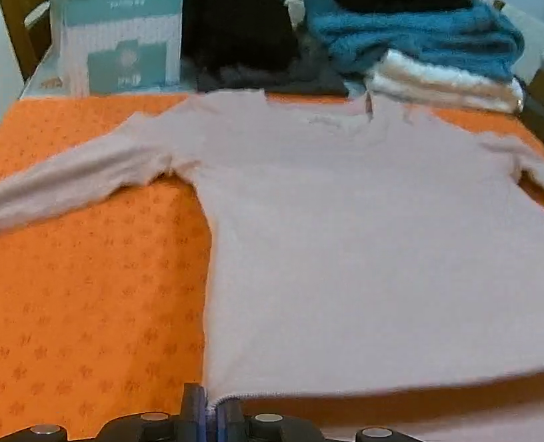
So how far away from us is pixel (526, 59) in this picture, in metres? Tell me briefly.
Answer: Close to 1.259 meters.
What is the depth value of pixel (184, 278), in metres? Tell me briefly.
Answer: Close to 0.386 meters.
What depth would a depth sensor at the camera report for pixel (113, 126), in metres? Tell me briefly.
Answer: Approximately 0.573 meters.
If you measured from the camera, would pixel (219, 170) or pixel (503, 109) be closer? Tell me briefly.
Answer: Should be pixel (219, 170).
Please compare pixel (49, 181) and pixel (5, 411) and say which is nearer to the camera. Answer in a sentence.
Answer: The nearer one is pixel (5, 411).
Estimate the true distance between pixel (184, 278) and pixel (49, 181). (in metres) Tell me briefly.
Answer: Just about 0.173 meters.
